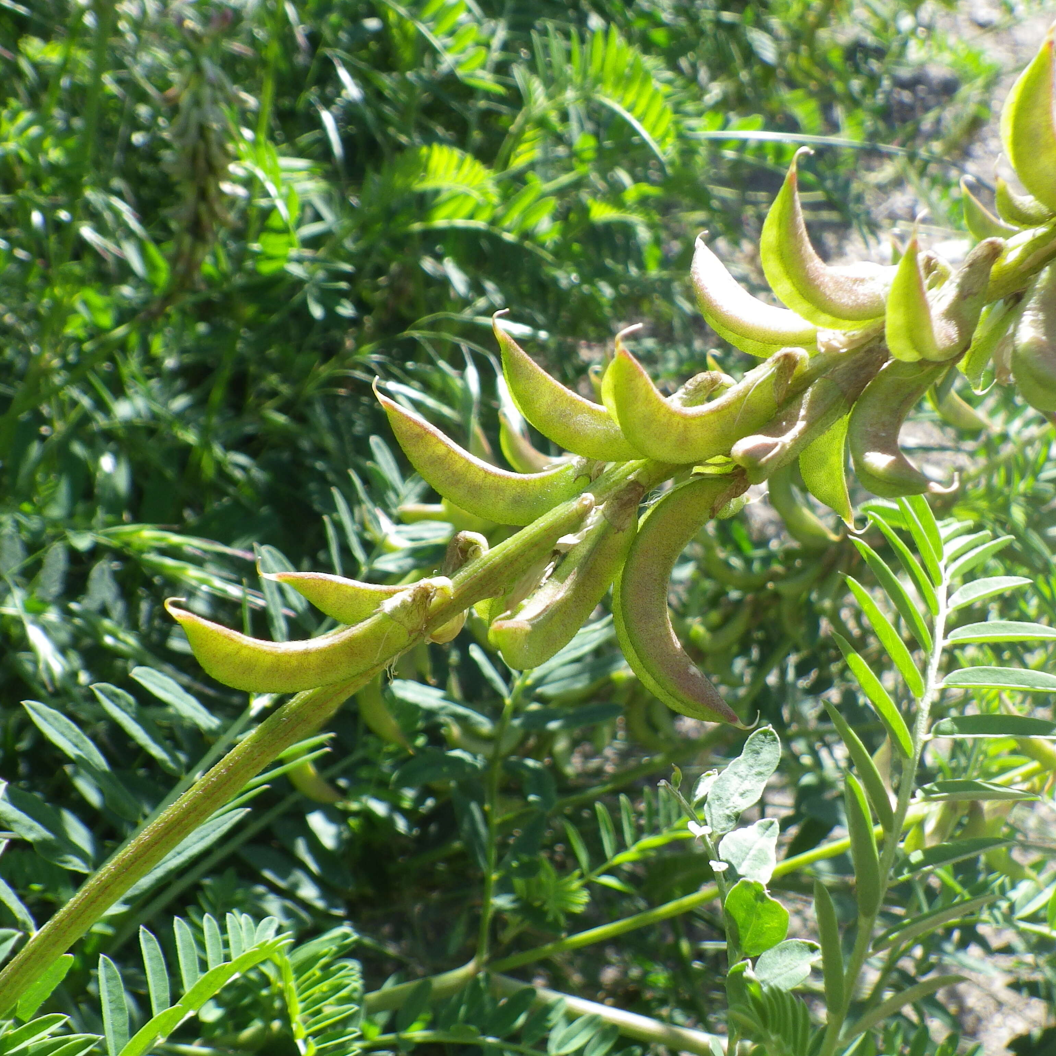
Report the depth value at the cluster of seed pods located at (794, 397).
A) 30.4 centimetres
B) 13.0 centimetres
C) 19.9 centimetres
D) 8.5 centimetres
C

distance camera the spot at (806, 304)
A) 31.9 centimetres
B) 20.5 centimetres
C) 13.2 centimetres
B

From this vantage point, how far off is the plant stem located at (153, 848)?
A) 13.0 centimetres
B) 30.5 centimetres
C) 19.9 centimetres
C

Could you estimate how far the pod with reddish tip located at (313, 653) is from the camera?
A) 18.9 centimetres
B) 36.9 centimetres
A

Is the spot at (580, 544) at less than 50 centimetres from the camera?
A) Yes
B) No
A

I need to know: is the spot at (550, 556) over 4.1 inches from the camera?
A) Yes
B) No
A

